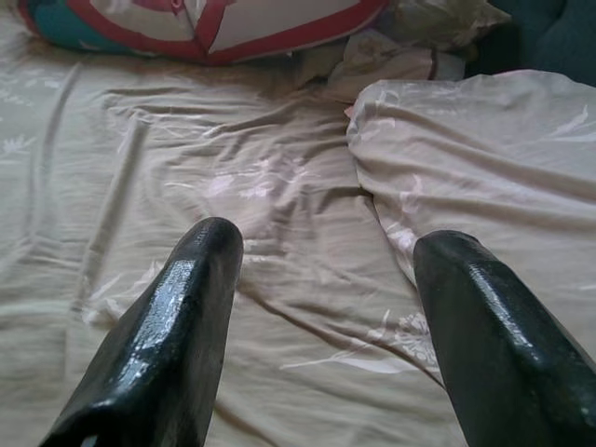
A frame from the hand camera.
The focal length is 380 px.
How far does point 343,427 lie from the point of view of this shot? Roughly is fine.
About 32 cm.
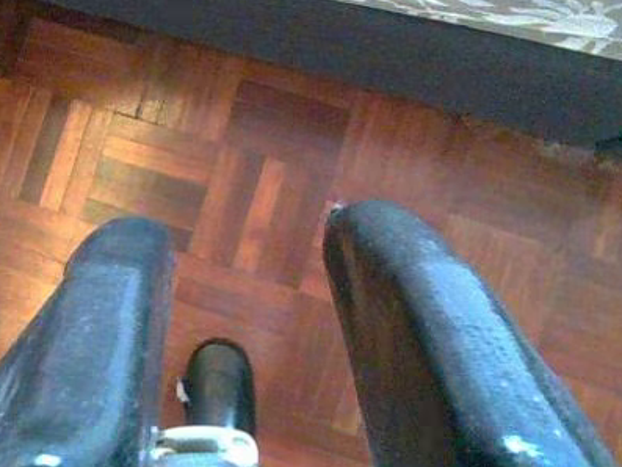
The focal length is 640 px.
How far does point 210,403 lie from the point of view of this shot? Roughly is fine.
About 61 cm.
